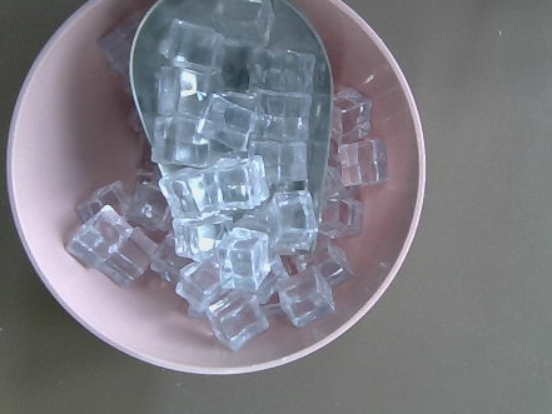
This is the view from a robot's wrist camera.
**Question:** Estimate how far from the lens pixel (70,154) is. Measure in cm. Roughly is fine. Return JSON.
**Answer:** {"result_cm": 32}

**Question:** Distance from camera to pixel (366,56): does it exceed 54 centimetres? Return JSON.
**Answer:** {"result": false}

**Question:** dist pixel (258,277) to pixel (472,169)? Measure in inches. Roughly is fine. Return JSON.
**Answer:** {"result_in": 7}

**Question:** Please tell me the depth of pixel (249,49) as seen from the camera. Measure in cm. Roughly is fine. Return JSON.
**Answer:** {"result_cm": 28}

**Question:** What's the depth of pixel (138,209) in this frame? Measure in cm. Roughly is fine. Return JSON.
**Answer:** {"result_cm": 32}

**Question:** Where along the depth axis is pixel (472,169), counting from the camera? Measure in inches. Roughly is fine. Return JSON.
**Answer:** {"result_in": 15}

